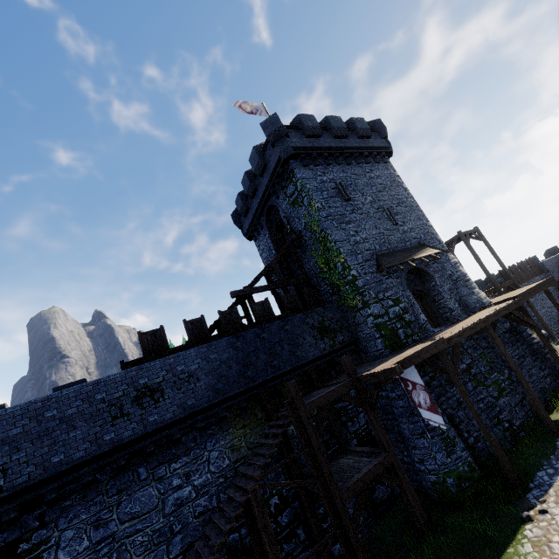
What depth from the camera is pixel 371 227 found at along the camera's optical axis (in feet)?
61.6

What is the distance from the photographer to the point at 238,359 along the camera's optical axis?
13484 millimetres

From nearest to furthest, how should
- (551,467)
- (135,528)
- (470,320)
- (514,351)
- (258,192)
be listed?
(135,528), (551,467), (470,320), (514,351), (258,192)

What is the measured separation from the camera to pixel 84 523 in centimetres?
934

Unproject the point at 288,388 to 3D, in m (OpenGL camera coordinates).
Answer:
(0.35, -4.20, -10.80)

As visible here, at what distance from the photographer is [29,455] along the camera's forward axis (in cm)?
915

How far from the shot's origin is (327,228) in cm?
1742

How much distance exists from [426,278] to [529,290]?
5.60m

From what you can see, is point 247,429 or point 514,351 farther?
point 514,351

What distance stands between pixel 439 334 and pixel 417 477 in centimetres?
699

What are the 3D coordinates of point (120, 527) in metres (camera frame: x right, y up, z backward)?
(-5.47, -8.58, -9.65)

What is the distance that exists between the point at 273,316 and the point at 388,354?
661cm

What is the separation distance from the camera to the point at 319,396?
1102 cm

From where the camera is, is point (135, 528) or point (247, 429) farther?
point (247, 429)

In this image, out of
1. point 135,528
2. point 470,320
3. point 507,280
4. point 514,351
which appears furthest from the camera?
point 507,280

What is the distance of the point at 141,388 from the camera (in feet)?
37.1

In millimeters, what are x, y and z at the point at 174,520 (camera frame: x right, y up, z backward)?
(-3883, -8878, -10312)

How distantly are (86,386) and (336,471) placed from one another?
1060 cm

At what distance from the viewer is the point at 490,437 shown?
11.3 metres

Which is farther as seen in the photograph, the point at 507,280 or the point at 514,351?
the point at 507,280

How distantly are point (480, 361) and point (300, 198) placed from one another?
14.7m

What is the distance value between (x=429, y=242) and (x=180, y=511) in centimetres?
2096

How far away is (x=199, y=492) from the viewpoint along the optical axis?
1099 cm
